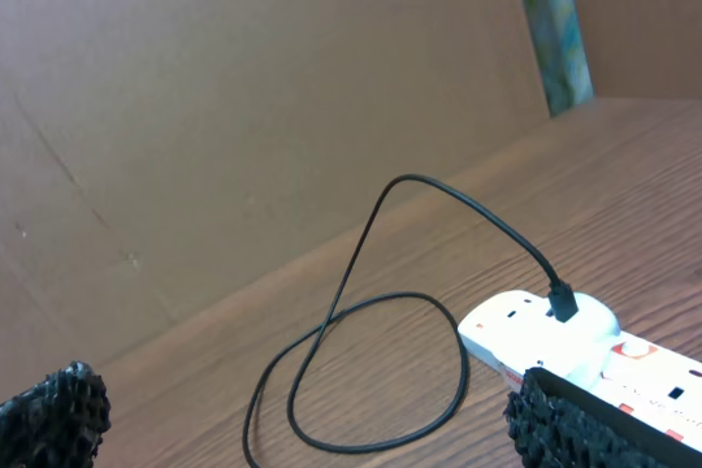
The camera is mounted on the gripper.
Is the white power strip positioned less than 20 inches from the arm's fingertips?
Yes.
